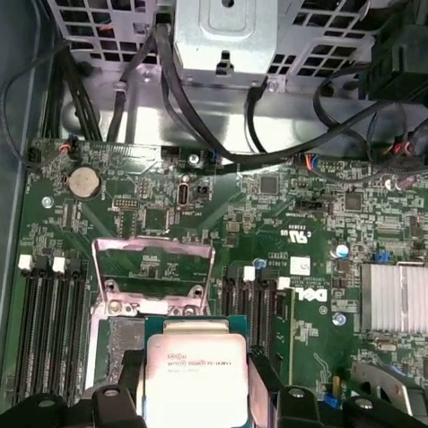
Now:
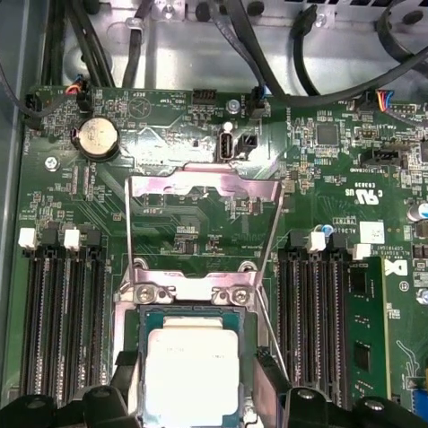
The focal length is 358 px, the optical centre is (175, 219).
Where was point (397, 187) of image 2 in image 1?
[324, 230]
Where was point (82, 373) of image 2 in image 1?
[64, 367]
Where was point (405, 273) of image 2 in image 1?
[324, 299]
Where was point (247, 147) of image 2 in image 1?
[200, 195]
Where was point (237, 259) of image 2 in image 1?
[189, 283]
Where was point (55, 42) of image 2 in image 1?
[54, 99]
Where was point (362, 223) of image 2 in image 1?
[292, 258]
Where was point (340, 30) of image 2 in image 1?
[290, 93]
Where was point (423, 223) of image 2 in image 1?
[340, 260]
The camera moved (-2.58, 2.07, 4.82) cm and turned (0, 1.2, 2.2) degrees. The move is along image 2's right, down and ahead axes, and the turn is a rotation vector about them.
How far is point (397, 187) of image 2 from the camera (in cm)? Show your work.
In image 1: (324, 230)
Lens distortion: small
Without the rotation = (324, 230) rotated by (0, -1.2, -2.2) degrees = (316, 224)
Disparity in x = 316 - 397 = -81 px
Pixels from centre = 316 - 175 = 141 px
Depth = (focal length · move right - pixels from centre · move ahead) / disparity = (358 · (-2.58) - 141 · 4.82) / (-81) = (-923.64 - 679.62) / (-81) = -1603.26 / (-81) = 19.8 cm
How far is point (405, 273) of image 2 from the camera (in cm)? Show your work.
In image 1: (324, 299)
Lens distortion: small
Without the rotation = (324, 299) rotated by (0, -1.2, -2.2) degrees = (318, 293)
Disparity in x = 318 - 405 = -87 px
Pixels from centre = 318 - 175 = 143 px
Depth = (focal length · move right - pixels from centre · move ahead) / disparity = (358 · (-2.58) - 143 · 4.82) / (-87) = (-923.64 - 689.26) / (-87) = -1612.9 / (-87) = 18.5 cm
